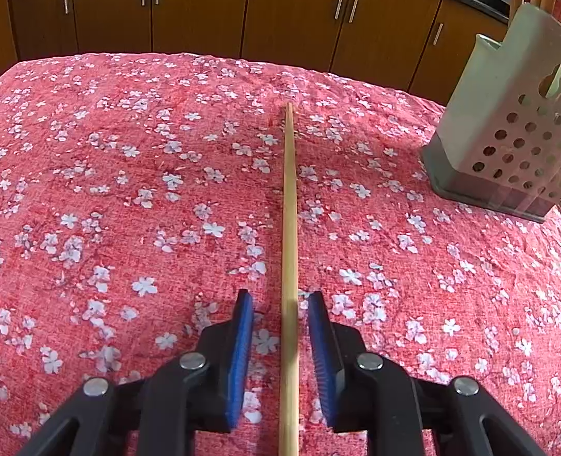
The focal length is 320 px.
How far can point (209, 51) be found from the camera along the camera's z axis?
3.745ft

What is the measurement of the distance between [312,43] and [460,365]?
4.233 feet

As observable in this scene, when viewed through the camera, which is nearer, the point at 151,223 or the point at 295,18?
the point at 151,223

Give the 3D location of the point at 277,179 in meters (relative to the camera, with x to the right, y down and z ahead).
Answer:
(-0.002, -0.028, 0.182)

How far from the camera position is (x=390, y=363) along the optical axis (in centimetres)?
7.4

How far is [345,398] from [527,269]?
0.19 metres

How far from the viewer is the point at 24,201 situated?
0.14 meters

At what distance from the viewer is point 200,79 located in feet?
0.80

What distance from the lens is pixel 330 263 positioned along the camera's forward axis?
0.15 m

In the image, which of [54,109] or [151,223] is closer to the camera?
[151,223]

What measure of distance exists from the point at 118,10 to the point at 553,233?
4.774 feet

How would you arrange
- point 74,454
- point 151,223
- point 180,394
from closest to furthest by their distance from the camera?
1. point 74,454
2. point 180,394
3. point 151,223

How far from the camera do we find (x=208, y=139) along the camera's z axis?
0.644ft

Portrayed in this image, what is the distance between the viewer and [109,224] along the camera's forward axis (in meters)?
0.14

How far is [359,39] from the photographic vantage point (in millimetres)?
1103

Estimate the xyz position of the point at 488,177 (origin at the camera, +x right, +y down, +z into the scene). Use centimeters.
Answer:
(14.3, -3.4, 18.4)

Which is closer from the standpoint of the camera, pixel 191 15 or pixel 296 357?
pixel 296 357

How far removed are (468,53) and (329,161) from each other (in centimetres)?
141.2

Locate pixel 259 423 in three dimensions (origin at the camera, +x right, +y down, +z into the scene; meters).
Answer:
(-0.008, 0.072, 0.101)

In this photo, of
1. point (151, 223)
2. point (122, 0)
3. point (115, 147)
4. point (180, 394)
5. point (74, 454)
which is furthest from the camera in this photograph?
point (122, 0)

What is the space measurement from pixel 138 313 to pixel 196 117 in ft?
0.48

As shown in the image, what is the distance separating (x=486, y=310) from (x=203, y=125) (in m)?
0.21

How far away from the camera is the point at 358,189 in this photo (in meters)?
0.19
